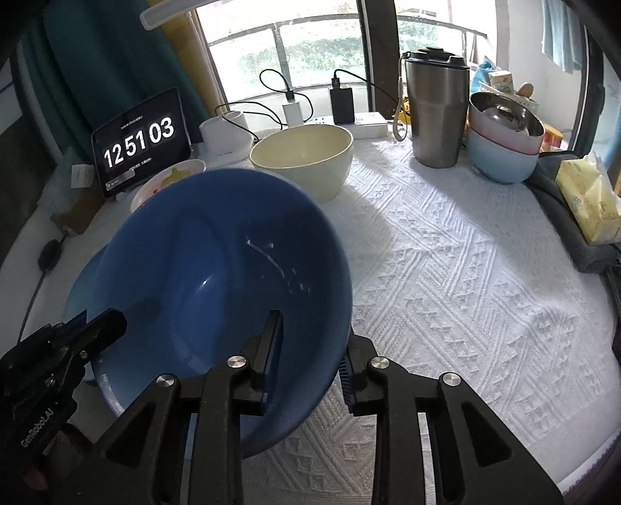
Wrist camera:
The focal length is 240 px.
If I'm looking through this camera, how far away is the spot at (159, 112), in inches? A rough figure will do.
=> Approx. 14 in
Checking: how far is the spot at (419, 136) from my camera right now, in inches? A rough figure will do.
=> Approx. 11 in
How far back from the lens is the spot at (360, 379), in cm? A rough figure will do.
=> Approx. 7 cm
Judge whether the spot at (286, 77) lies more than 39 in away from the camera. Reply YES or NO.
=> YES
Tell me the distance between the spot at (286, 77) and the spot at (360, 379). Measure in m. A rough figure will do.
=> Approx. 2.08 m
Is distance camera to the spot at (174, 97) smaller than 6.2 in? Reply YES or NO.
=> NO
